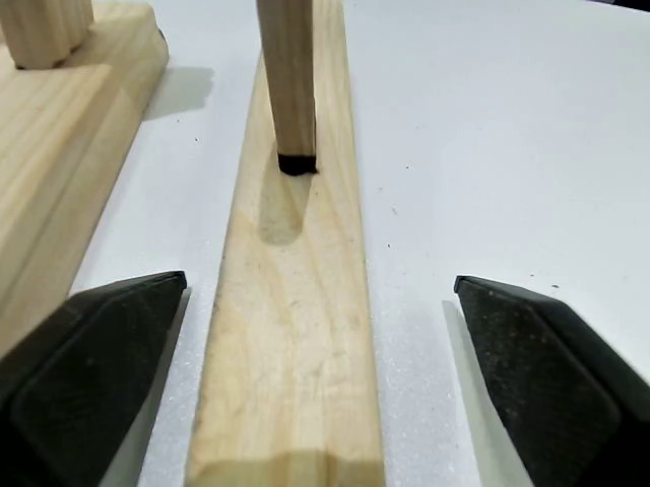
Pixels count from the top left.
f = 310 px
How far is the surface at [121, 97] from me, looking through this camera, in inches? The camera is 5.2 in from the surface at [121, 97].
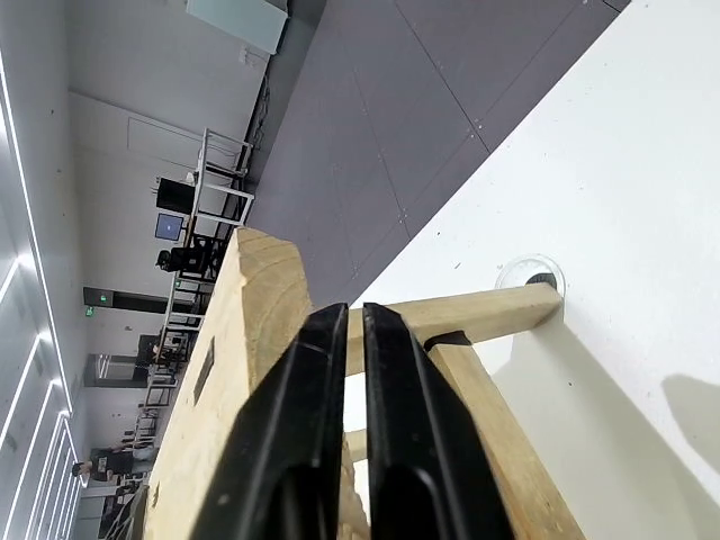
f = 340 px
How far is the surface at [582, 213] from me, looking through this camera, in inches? The camera is 9.3 in from the surface at [582, 213].
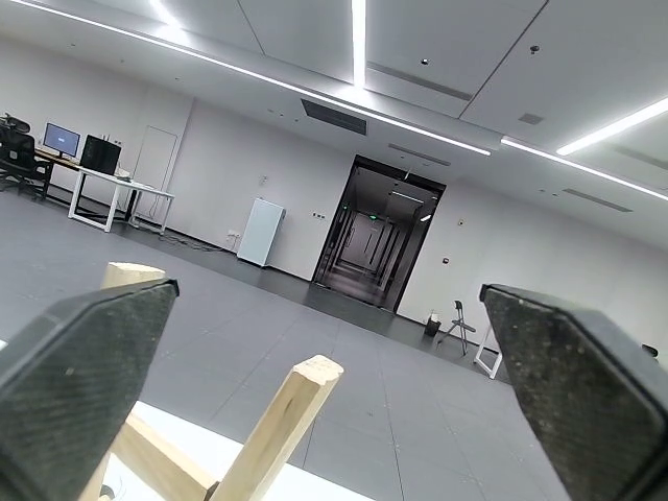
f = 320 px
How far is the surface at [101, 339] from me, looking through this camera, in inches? The camera is 2.5 in from the surface at [101, 339].
